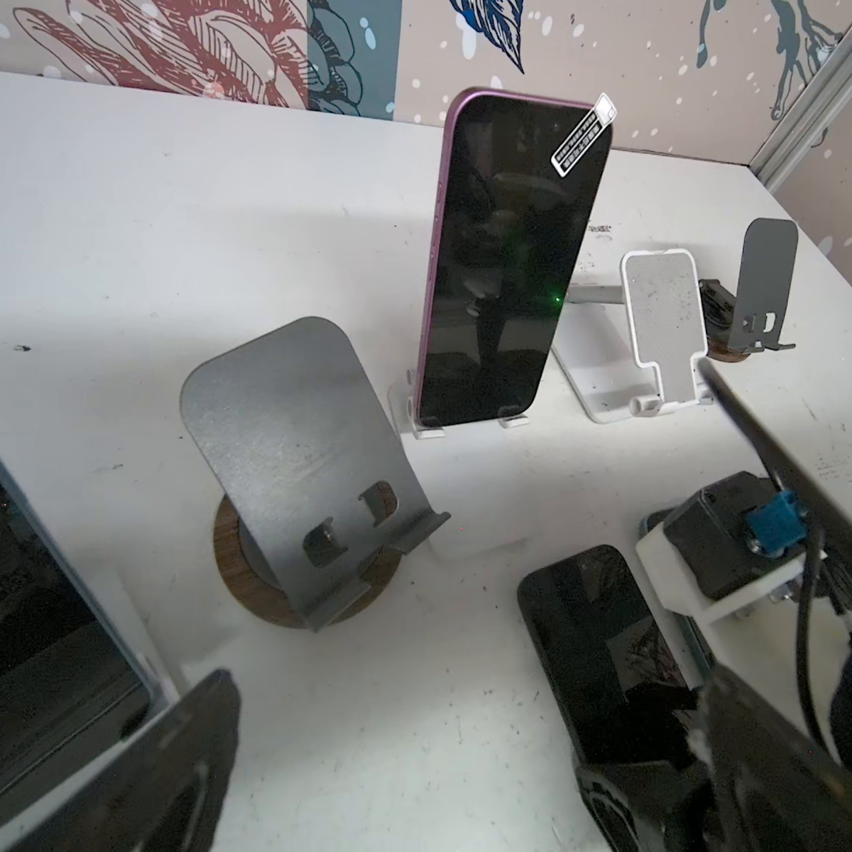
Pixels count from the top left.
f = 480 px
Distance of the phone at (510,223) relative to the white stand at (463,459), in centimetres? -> 14 cm
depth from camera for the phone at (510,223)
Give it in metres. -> 0.20 m
